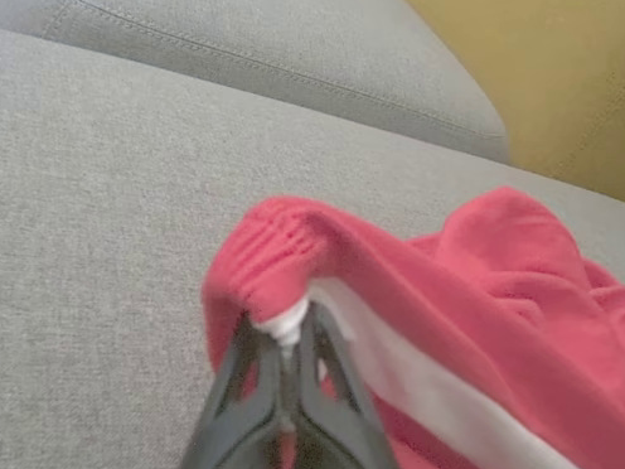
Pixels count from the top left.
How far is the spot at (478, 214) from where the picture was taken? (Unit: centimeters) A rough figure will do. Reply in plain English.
In camera coordinates, the spot at (478, 214) has a depth of 22cm.
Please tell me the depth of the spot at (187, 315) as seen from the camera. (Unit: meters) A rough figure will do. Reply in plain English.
The distance between the lens and the spot at (187, 315) is 0.21m.
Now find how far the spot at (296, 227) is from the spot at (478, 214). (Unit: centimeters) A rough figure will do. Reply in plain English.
Straight-line distance, the spot at (478, 214) to the spot at (296, 227): 13cm.
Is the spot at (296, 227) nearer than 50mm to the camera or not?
No.
